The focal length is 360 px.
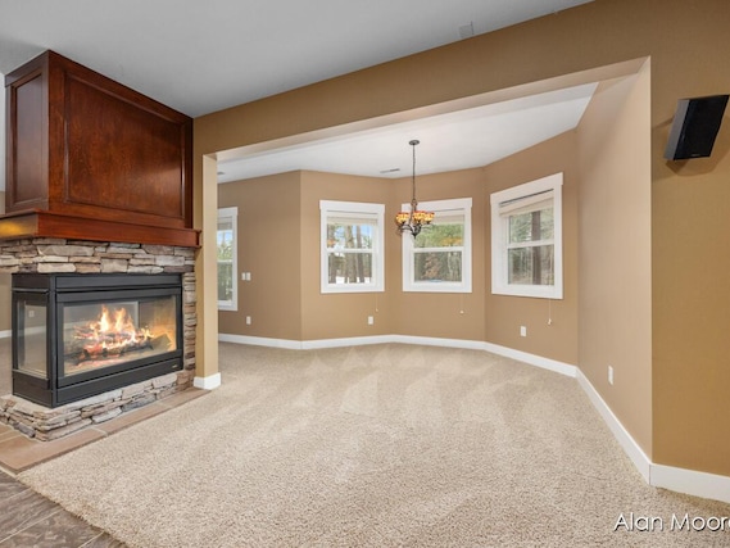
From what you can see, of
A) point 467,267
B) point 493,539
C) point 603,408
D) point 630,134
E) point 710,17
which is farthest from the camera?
point 467,267

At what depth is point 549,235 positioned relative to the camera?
4457 mm

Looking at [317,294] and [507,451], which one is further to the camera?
[317,294]

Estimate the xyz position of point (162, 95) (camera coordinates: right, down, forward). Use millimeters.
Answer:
(-1778, -1561, 3106)

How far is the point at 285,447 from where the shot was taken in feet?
7.98

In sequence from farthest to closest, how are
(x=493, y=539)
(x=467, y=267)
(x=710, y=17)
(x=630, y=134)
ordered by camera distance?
(x=467, y=267)
(x=630, y=134)
(x=710, y=17)
(x=493, y=539)

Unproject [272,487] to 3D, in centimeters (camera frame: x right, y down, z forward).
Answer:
(-51, 118, 199)

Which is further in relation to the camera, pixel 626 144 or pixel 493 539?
pixel 626 144

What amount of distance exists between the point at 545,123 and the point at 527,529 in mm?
3680

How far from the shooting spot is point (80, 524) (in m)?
1.68

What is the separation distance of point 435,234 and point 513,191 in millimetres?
1330

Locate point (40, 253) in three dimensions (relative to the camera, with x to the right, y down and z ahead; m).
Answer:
(-2.27, -0.14, 2.44)

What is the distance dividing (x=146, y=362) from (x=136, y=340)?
0.22 meters

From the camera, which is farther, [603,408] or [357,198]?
[357,198]

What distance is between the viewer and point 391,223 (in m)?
5.94

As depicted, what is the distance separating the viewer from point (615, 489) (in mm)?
2052

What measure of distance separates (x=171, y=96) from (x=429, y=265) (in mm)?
4086

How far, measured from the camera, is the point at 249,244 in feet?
19.2

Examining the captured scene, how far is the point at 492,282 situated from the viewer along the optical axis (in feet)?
17.2

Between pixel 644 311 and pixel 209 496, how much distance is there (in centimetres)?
263

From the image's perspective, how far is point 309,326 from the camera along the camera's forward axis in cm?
549

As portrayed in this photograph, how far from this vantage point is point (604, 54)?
82.3 inches

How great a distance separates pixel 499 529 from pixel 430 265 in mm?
4332
